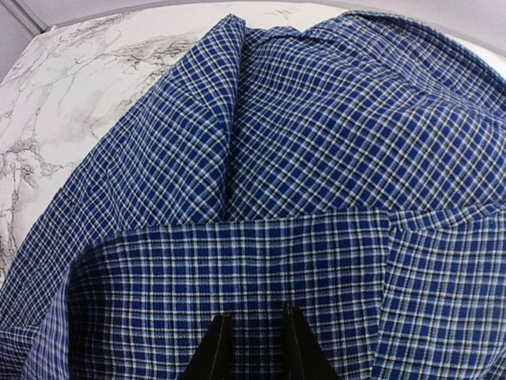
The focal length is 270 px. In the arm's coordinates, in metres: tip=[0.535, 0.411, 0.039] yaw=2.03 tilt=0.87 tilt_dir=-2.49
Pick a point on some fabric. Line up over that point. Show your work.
Fabric: pixel (317, 168)
Spot straight below the gripper: (251, 325)
Error right in the image ≈ 0.030 m
Error up in the image ≈ 0.065 m
Image right, in the arm's axes = (cos(yaw), sin(yaw)) = (cos(2.03), sin(2.03)) = (-0.443, 0.896)
Image up, in the arm's axes = (-sin(yaw), cos(yaw)) = (-0.896, -0.443)
Move = error right × image right + error up × image up = 0.030 × (-0.443, 0.896) + 0.065 × (-0.896, -0.443) = (-0.072, -0.002) m
New position = tip + move = (0.535, 0.411) + (-0.072, -0.002) = (0.463, 0.409) m
Distance to move = √((-0.072)² + (-0.002)²) = 0.072 m
Lined up to begin with (within 0.02 m)? 0.072 ≥ 0.02, so no
